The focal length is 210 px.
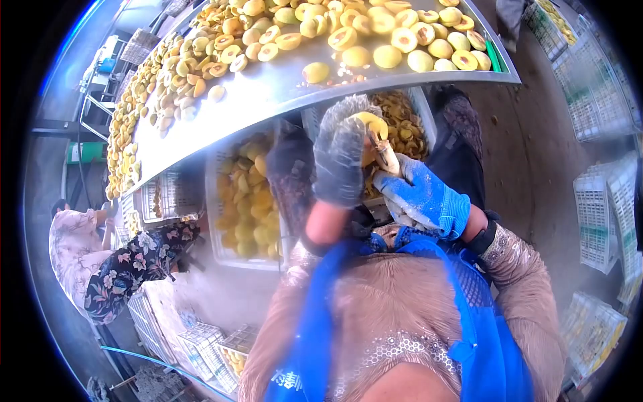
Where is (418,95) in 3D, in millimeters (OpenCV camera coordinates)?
(238, -329, 525)

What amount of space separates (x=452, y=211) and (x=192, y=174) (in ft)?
4.59

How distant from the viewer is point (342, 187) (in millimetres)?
218

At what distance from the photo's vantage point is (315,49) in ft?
1.41

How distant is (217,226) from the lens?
718mm

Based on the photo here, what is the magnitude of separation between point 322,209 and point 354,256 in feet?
0.33

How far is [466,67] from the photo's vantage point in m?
0.32

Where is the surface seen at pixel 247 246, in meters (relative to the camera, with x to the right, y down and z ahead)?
(-0.349, 0.154, 0.714)

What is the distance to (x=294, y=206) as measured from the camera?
399mm

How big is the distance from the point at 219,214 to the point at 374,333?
74.9 cm

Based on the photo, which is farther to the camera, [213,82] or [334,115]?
[213,82]

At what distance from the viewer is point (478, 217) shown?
0.711 feet

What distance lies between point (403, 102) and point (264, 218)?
0.59 meters

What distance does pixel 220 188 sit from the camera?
72.3cm

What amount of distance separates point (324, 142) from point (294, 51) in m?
0.43

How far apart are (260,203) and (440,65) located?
644mm

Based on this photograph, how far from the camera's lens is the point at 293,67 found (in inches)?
17.52

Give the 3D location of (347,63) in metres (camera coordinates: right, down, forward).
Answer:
(0.020, -0.338, 0.409)

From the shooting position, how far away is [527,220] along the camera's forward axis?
23.89 inches
